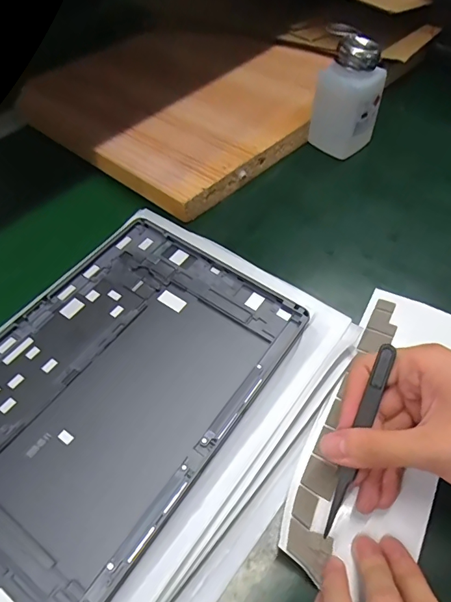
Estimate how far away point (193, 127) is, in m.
0.53
